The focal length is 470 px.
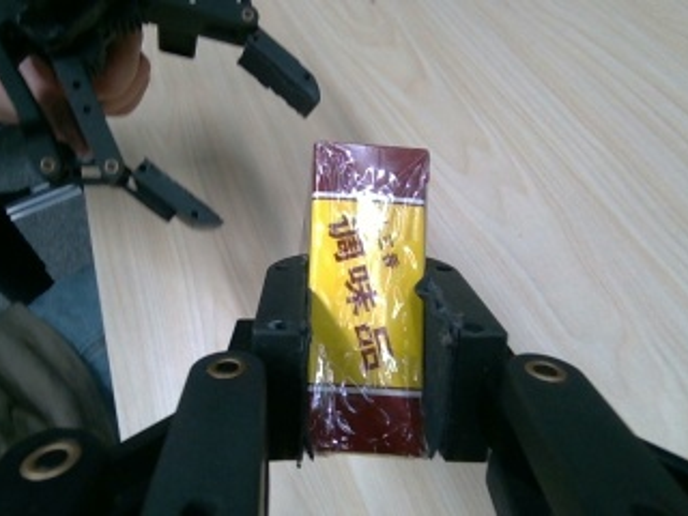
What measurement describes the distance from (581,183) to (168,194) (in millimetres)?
225

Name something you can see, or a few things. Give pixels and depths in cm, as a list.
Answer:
- small red-and-yellow box [366,312]: 9.2 cm

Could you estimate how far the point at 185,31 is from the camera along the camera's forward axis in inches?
7.71

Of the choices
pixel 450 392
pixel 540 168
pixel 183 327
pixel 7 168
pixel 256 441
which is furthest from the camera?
pixel 7 168

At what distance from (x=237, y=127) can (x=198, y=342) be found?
16.1 centimetres

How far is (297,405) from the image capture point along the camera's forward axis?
76mm

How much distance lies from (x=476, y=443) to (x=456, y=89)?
0.29 m

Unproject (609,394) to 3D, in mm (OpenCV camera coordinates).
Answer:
(121, 62, 221)

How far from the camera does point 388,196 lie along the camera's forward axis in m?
0.10

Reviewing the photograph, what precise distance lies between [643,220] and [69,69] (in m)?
0.28

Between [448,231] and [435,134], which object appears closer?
[448,231]

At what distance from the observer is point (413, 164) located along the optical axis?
10.2 cm

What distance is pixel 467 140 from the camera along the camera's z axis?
0.985ft

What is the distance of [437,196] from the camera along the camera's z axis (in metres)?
0.28

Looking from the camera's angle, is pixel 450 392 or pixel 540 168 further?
pixel 540 168

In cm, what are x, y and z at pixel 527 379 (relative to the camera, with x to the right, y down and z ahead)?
(2.6, 1.7, 6.8)

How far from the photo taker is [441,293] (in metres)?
0.09

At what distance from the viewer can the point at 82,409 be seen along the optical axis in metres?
0.32
